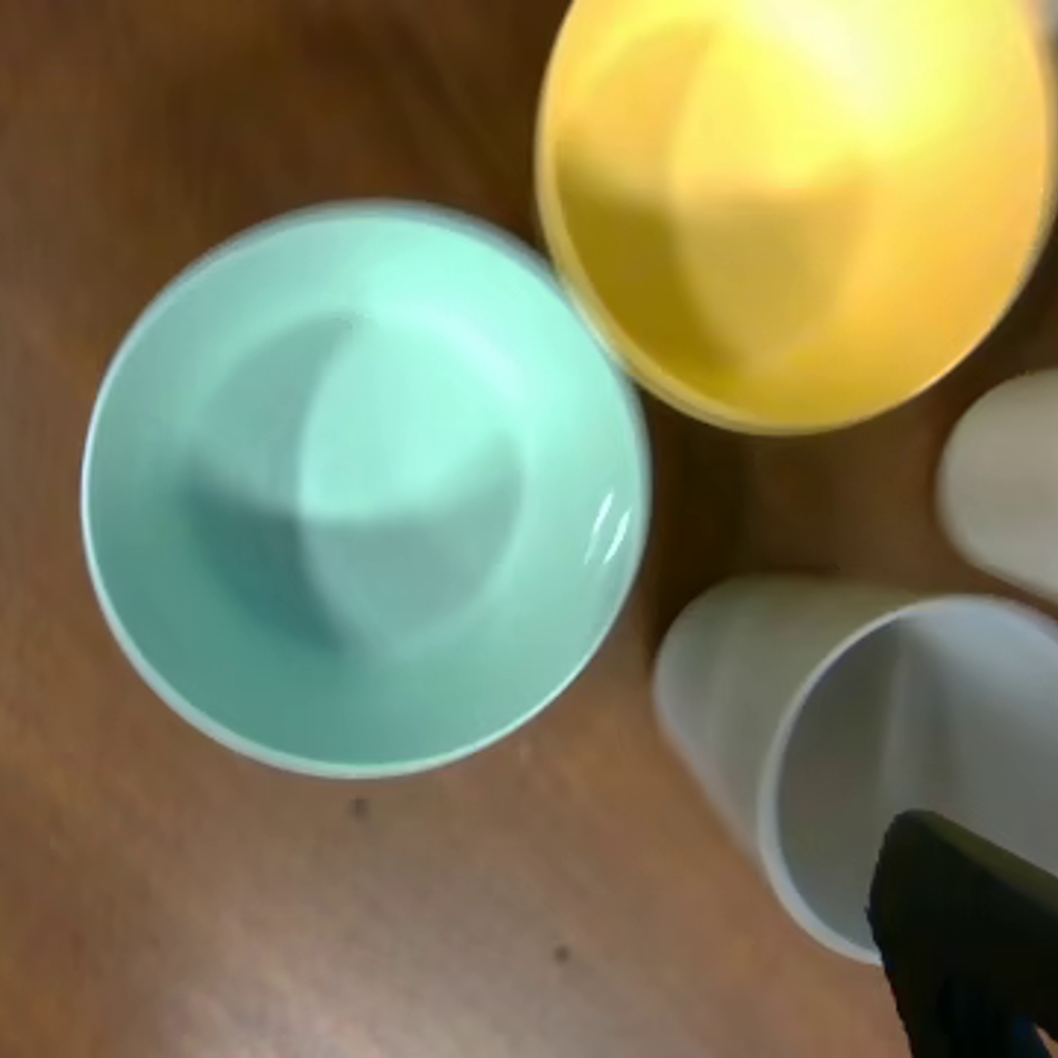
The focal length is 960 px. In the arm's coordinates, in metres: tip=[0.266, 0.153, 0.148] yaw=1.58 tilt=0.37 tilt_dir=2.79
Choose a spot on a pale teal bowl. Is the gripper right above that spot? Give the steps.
Pale teal bowl: pixel (362, 480)
Going straight down, the gripper lands at: (343, 591)
Error right in the image ≈ 0.005 m
Error up in the image ≈ 0.029 m
Image right, in the arm's axes = (cos(yaw), sin(yaw)) = (cos(1.58), sin(1.58)) = (-0.009, 1.000)
Image up, in the arm's axes = (-sin(yaw), cos(yaw)) = (-1.000, -0.009)
Move = error right × image right + error up × image up = 0.005 × (-0.009, 1.000) + 0.029 × (-1.000, -0.009) = (-0.029, 0.005) m
Goal = tip + move = (0.266, 0.153) + (-0.029, 0.005) = (0.237, 0.158) m
Length of the move = √((-0.029)² + 0.005²) = 0.029 m
Lined up (within 0.02 m)? 0.029 ≥ 0.02, so no
